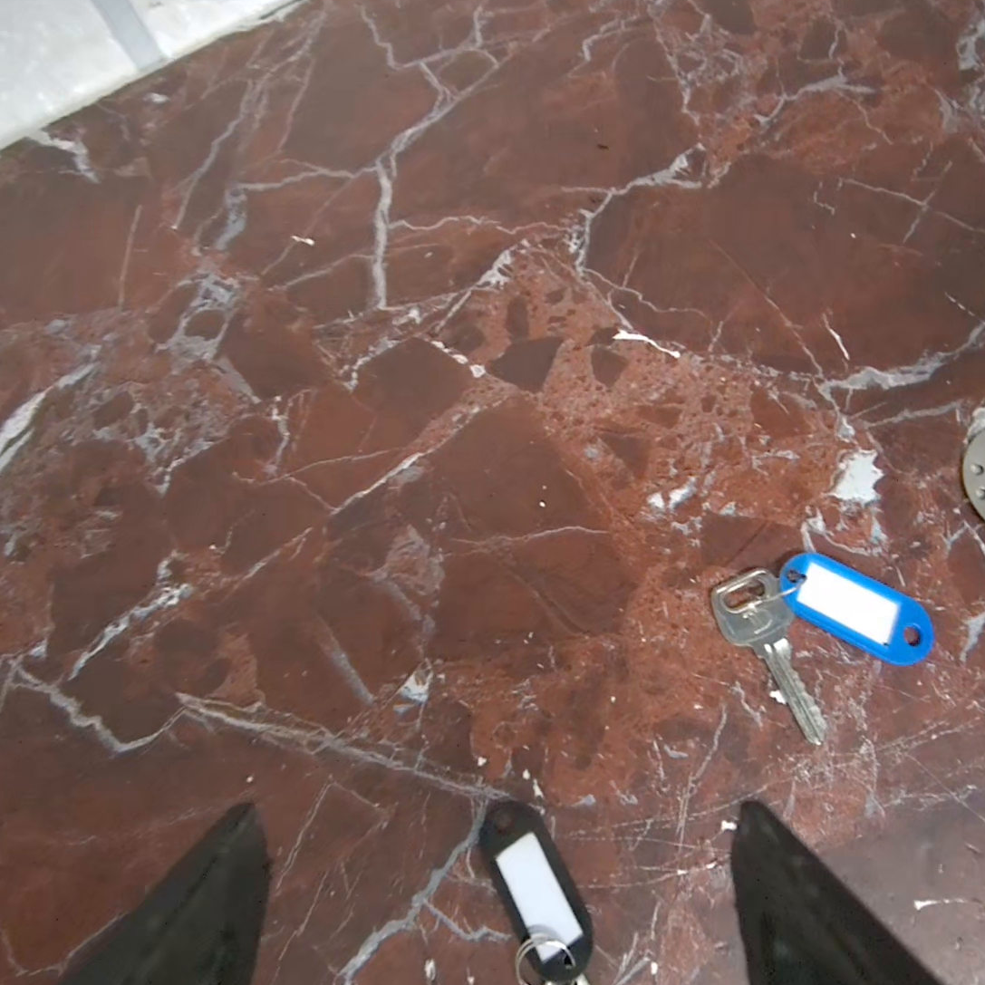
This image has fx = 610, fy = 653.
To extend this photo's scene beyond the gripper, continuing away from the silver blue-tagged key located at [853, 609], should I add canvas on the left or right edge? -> Left
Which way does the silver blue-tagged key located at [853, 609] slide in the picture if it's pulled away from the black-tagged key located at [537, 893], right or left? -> Right
